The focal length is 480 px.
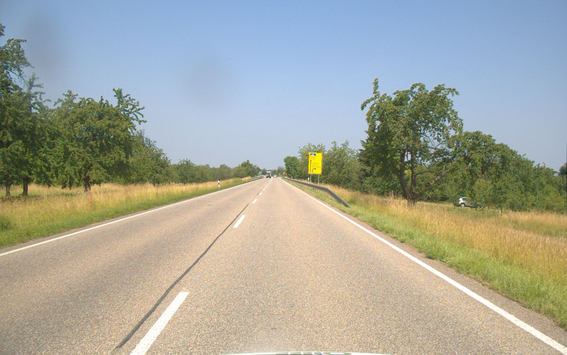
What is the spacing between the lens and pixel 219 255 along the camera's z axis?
8978mm

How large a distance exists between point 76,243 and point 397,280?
6.87 m

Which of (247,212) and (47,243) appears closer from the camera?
(47,243)

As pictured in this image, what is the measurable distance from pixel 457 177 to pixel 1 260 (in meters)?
24.1

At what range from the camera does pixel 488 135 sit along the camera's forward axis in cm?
2877

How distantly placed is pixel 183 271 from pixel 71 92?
51.7m

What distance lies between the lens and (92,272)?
7357mm

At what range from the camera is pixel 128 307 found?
5.49 meters

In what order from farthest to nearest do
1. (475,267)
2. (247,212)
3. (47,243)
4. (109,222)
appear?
(247,212) → (109,222) → (47,243) → (475,267)

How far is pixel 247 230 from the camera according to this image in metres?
13.3

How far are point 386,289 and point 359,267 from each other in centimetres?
154

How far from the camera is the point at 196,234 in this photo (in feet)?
39.9

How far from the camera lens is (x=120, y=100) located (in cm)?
5500

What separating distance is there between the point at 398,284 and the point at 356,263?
169 centimetres

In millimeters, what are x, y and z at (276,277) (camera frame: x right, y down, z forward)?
(-172, 1463, 7145)

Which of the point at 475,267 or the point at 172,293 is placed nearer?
the point at 172,293

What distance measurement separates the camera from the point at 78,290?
6220 millimetres

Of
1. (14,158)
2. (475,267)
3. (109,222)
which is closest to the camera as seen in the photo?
(475,267)

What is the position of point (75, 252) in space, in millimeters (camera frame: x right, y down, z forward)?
(-4074, 1422, 9127)

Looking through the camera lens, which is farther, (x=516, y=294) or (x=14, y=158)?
(x=14, y=158)

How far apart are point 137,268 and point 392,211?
13.9 m

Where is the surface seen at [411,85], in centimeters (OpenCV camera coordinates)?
(676, -468, 2619)

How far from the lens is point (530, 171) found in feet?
237
